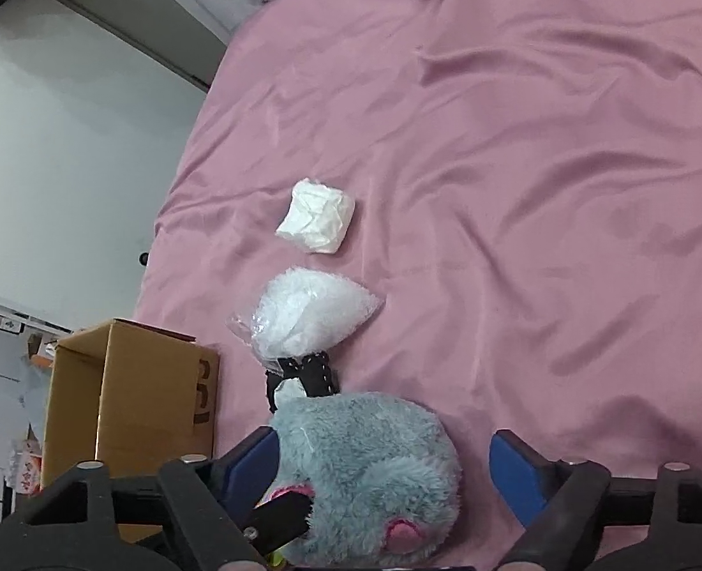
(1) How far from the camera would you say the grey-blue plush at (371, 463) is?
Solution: ~15.1cm
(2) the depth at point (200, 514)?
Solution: ~7.0cm
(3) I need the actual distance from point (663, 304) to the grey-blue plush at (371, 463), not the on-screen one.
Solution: ~12.3cm
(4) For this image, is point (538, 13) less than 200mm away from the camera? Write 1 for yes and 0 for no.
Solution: 0
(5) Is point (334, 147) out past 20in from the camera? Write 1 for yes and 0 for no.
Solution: 0
